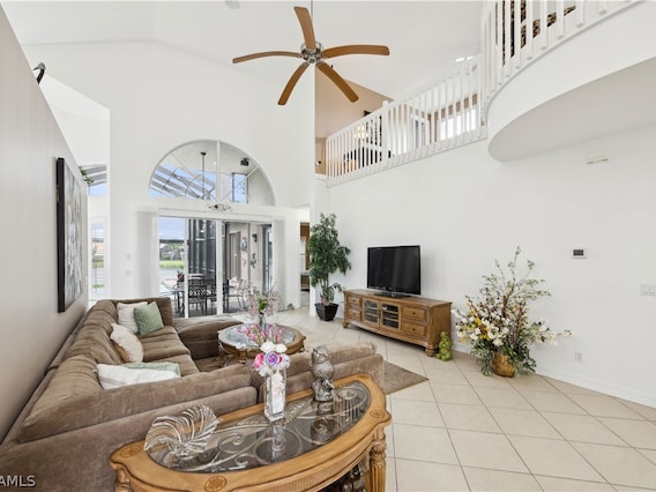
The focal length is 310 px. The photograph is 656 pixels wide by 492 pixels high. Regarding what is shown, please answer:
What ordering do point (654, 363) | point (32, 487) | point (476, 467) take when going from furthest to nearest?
point (654, 363)
point (476, 467)
point (32, 487)

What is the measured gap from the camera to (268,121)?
7.20 meters

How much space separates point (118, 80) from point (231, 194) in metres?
2.76

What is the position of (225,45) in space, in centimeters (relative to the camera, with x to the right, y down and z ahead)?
(-199, -389, 596)

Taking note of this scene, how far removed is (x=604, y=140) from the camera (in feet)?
10.3

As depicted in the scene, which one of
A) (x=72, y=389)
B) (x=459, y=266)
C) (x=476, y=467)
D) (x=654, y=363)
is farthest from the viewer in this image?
(x=459, y=266)

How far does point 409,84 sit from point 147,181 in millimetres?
6285

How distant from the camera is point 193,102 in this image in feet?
20.4

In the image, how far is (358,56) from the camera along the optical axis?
6437 mm

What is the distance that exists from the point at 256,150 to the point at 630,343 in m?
6.79

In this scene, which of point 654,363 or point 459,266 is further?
point 459,266

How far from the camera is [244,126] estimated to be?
685 cm

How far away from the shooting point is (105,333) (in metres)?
2.60

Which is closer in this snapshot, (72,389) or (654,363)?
(72,389)

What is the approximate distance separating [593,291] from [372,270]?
301cm

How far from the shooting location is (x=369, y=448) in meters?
1.49

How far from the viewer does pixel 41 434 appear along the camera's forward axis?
112cm

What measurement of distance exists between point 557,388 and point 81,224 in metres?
5.34

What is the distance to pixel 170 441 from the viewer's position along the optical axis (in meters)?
1.24

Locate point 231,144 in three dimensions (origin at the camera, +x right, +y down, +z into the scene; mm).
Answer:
(-2114, -2206, 6697)

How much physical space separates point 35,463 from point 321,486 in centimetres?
105

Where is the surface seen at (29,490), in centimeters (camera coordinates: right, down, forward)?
(-107, 88, 109)

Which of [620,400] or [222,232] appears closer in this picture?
[620,400]
